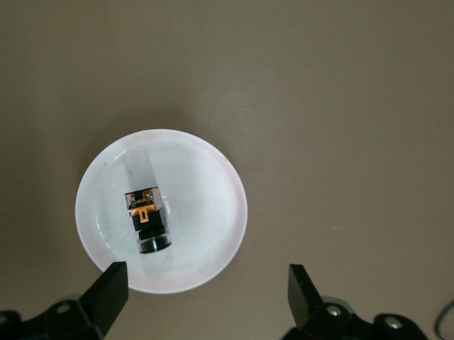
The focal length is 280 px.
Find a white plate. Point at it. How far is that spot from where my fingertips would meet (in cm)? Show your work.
Where the fingertips would meet: at (210, 270), depth: about 16.4 cm
White plate: at (199, 183), depth: about 31.2 cm
Ahead = object depth - fingertip depth = 31.2 - 16.4 = 14.8 cm
Right of the fingertips: about -2.2 cm
Down from the fingertips: about -4.5 cm
Straight-line distance = sqrt(ahead^2 + right^2 + down^2) = sqrt(14.8^2 + (-2.2)^2 + (-4.5)^2) = 15.6 cm
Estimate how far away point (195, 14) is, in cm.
29.5
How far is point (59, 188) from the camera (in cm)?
30.5
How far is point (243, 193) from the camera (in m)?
0.308
